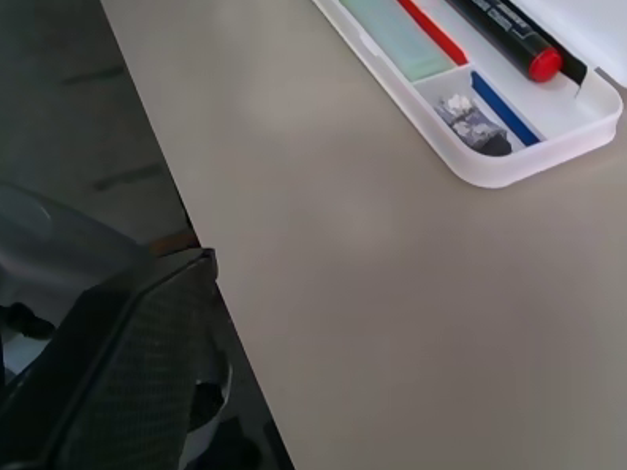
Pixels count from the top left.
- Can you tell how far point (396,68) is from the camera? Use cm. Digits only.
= 30
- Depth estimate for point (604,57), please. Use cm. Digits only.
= 28
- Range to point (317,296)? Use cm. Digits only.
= 24
